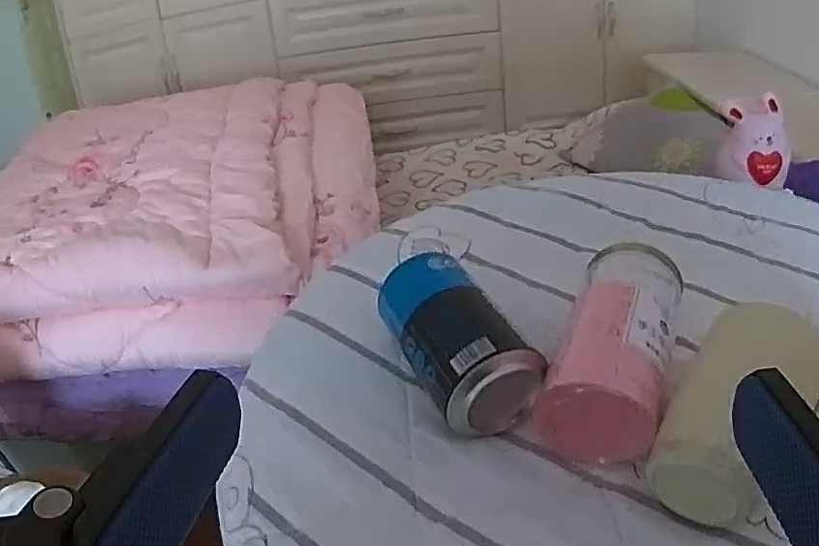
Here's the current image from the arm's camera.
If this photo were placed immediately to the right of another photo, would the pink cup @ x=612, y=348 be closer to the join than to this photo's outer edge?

no

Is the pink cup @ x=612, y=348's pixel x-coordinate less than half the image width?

no

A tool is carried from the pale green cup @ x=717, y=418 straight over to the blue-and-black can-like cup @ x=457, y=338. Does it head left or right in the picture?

left

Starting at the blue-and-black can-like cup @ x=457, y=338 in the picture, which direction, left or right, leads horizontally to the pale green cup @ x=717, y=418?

right

